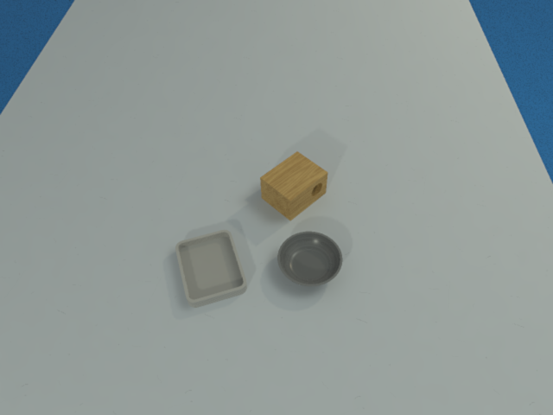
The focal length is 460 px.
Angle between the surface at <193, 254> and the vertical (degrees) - 90°
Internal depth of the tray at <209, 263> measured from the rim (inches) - 0.4 in
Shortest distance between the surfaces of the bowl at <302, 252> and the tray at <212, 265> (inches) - 1.8 in
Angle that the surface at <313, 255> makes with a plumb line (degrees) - 88°
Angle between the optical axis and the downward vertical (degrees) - 39°
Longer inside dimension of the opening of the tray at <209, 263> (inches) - 3.6 in
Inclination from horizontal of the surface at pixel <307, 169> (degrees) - 0°
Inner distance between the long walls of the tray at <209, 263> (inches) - 2.8 in
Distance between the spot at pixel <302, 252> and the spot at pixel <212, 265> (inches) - 4.9 in
